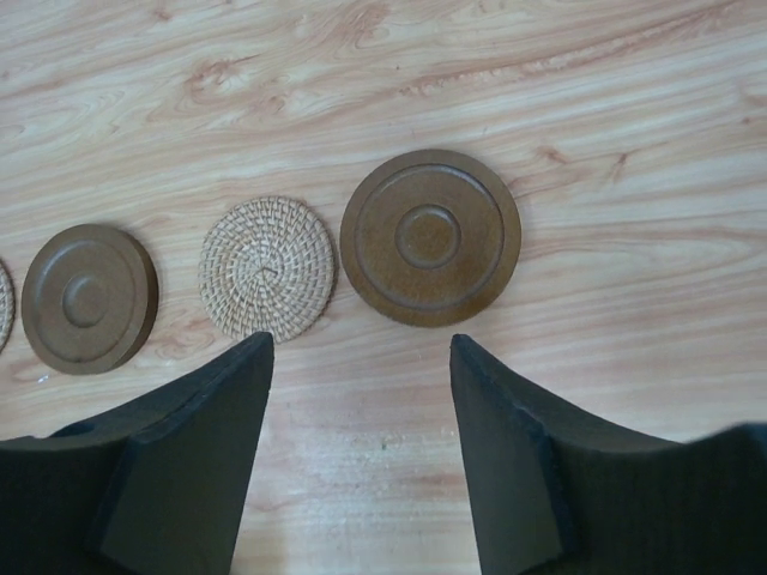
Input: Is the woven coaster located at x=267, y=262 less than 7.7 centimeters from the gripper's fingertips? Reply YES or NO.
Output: NO
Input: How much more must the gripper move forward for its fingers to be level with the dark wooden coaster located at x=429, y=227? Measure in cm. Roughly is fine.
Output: 13 centimeters
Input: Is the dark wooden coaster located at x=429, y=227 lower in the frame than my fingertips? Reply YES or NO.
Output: NO
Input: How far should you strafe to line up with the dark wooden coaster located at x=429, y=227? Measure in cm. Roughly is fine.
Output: 4 centimeters to the right
